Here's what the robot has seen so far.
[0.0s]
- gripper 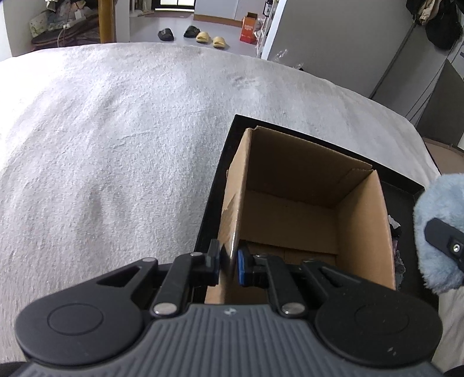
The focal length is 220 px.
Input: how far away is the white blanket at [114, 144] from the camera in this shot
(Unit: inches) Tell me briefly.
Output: 10.6 inches from the camera.
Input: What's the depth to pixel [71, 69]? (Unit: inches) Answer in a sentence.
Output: It's roughly 14.5 inches from the lens.
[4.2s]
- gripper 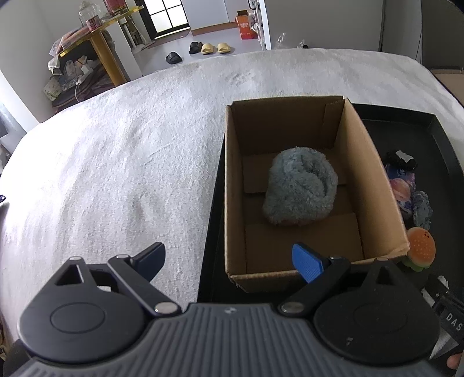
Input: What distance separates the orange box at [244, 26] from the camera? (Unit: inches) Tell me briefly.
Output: Estimated at 58.5 inches.
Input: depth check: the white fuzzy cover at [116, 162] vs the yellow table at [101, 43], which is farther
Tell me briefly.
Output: The yellow table, by depth.
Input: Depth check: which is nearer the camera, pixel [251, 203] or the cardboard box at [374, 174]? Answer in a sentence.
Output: The cardboard box at [374, 174] is closest.
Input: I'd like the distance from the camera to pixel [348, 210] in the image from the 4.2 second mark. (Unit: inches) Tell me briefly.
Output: 8.8 inches from the camera.
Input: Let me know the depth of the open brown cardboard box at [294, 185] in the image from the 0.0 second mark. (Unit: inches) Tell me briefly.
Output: Roughly 8.6 inches from the viewpoint.
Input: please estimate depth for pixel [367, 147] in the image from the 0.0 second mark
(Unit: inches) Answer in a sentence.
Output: The depth is 15.4 inches.
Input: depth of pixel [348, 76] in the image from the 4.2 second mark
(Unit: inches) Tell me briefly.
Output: Depth: 15.4 inches.
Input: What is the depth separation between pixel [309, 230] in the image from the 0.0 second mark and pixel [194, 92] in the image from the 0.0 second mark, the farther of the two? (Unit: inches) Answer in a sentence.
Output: Depth difference is 5.7 inches.
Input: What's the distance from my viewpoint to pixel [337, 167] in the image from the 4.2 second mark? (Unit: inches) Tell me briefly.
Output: Estimated at 9.8 inches.
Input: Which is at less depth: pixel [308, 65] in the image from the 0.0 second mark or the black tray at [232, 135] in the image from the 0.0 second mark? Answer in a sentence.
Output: The black tray at [232, 135] in the image from the 0.0 second mark is closer.
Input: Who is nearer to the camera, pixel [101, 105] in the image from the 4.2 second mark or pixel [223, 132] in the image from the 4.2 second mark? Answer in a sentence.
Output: Pixel [223, 132] in the image from the 4.2 second mark is the nearer one.
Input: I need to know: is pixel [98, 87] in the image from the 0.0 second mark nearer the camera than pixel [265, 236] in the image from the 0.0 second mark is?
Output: no
